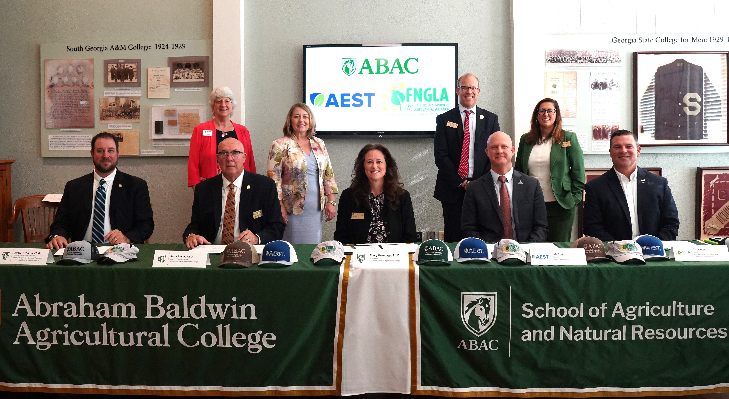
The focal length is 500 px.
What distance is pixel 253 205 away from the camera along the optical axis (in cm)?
278

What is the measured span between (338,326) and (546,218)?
156 centimetres

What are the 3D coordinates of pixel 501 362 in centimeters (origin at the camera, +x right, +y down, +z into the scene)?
(51, 61, 187)

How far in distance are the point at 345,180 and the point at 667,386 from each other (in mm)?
3172

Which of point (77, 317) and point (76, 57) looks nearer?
point (77, 317)

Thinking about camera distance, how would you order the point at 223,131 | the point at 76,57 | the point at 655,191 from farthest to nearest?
the point at 76,57
the point at 223,131
the point at 655,191

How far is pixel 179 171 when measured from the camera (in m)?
4.60

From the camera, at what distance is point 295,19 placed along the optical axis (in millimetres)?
4482

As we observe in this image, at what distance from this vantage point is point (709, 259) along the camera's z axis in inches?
76.4

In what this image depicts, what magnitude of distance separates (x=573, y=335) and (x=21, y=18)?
17.2 ft

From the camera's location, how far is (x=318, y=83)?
4.46 metres

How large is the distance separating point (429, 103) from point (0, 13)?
4038mm

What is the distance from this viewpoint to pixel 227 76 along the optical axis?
442 centimetres

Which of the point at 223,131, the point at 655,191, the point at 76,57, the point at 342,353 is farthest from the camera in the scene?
the point at 76,57

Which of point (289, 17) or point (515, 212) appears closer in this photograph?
point (515, 212)

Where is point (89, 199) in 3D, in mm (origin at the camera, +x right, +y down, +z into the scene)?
(-1604, 0, 2895)

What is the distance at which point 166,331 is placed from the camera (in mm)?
1896

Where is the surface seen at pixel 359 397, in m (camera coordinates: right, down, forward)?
(-0.02, 0.83, 2.08)

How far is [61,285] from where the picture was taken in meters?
1.91

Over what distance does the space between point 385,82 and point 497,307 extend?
297 cm

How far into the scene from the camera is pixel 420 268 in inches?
74.3

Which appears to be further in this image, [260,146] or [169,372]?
[260,146]

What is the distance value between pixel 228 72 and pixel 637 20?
3671 mm
